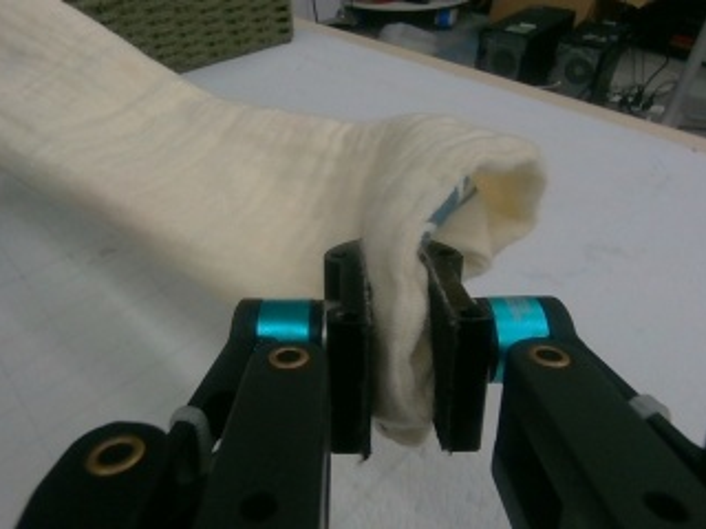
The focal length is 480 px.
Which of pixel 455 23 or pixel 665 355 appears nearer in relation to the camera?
pixel 665 355

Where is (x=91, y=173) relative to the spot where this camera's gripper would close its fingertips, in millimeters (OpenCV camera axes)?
(-102, -40, 60)

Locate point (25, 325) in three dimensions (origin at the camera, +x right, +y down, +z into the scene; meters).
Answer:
(-0.150, 0.028, 0.213)

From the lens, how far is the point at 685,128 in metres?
1.814

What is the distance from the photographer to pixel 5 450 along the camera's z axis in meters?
0.169

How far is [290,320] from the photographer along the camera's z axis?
76 mm

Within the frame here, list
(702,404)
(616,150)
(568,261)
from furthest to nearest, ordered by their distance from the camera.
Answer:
(616,150) → (568,261) → (702,404)

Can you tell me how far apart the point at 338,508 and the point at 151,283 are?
5.57 inches

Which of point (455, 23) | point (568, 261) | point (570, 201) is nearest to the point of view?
point (568, 261)

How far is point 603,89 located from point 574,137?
5.207ft

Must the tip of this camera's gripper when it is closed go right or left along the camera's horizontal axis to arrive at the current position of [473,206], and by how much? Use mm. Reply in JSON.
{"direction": "right", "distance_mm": 22}

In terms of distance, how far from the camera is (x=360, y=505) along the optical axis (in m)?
0.157

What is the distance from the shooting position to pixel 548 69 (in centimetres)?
166.6

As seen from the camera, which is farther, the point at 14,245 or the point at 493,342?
the point at 14,245

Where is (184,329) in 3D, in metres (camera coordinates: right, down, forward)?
(-0.075, 0.029, 0.212)

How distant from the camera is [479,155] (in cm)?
10.4

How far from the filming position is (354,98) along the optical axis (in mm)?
404

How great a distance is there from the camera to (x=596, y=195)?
0.297 metres

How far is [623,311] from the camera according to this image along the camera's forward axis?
0.736ft

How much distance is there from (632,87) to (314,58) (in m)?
1.955

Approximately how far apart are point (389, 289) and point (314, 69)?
0.416m

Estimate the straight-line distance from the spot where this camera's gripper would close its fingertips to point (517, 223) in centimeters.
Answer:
3.9

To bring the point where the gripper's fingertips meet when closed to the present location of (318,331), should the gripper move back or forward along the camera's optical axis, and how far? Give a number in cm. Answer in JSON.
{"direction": "back", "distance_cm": 3.7}

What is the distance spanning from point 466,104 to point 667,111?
1.580 m

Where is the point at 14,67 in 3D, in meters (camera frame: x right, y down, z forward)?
(-0.141, -0.082, 0.194)

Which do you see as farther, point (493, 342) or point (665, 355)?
point (665, 355)

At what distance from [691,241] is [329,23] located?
8.215 feet
